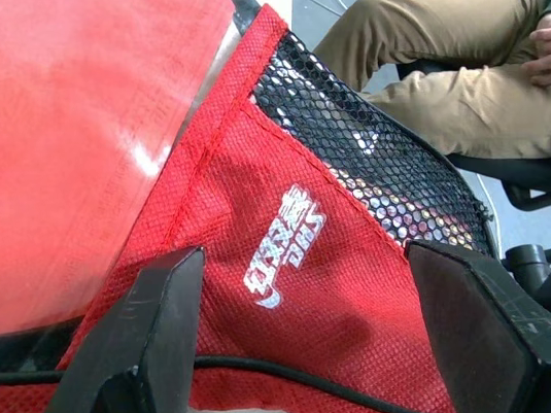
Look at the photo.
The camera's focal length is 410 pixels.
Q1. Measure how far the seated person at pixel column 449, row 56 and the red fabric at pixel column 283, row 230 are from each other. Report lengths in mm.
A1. 769

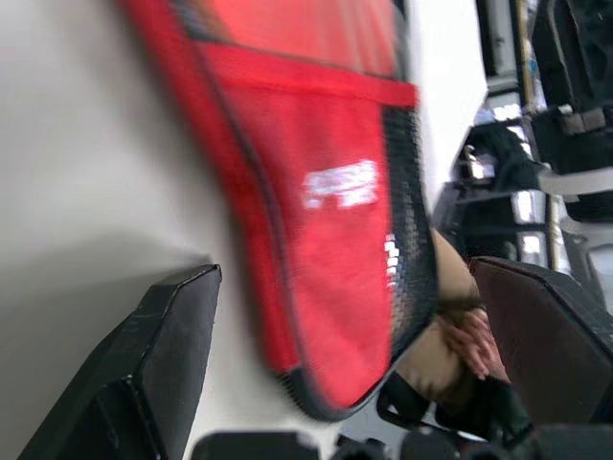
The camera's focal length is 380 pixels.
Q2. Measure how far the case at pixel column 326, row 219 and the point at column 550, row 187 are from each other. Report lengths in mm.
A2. 137

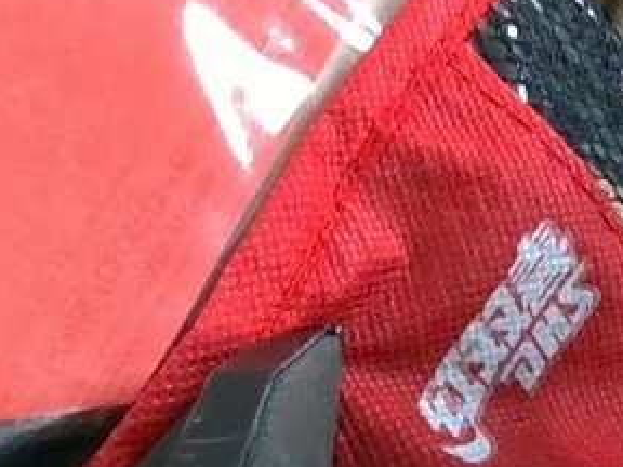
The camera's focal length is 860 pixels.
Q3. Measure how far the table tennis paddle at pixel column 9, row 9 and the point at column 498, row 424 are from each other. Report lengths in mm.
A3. 78

